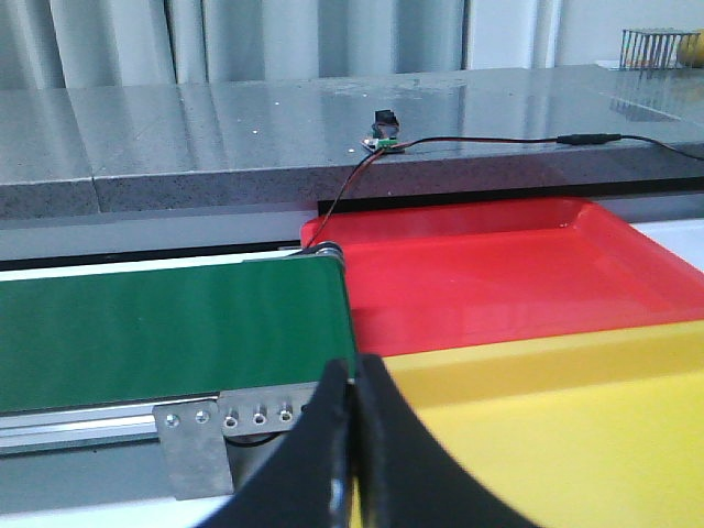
In camera coordinates, the yellow tray near (x=572, y=441) has a depth of 33.6 centimetres.
The photo places the red tray near (x=495, y=276) at a depth of 52.5 centimetres.
Seen from the camera, the surface at (x=558, y=268) lies at a depth of 53.7 centimetres.
